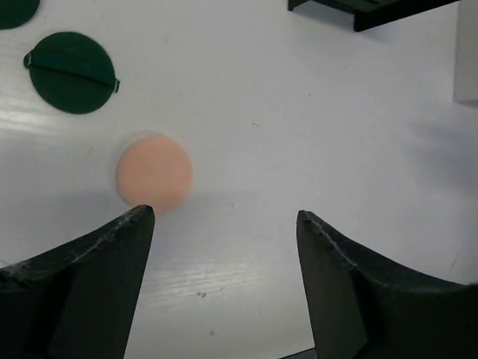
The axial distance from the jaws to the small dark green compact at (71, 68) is 0.114 meters.
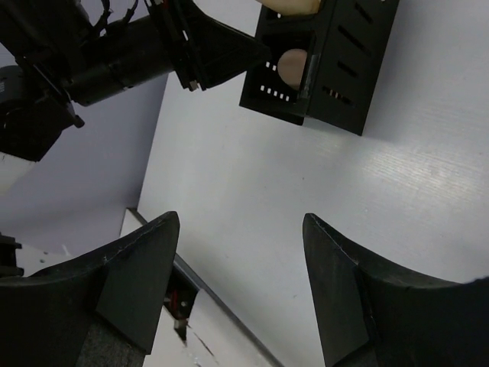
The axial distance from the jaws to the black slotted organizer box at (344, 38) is 0.235 meters.
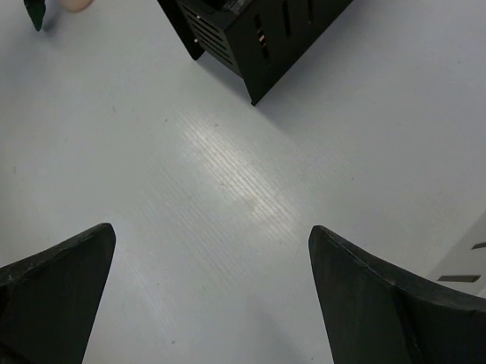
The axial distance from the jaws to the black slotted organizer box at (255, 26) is 0.213 meters.
